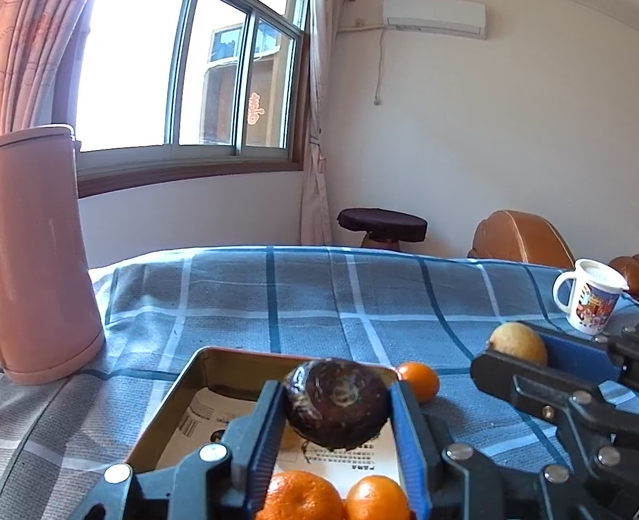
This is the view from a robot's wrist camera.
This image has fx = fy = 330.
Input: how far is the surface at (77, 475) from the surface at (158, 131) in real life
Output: 144.5 centimeters
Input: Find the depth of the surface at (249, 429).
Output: 8.5 centimeters
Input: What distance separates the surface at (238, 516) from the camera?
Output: 6.0 centimeters
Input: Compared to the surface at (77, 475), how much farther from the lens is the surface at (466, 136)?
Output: 208.6 centimeters
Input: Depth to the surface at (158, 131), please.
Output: 127.0 centimeters
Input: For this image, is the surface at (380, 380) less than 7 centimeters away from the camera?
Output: No
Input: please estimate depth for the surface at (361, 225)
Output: 212.5 centimeters
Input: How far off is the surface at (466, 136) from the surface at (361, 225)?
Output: 111.5 centimeters
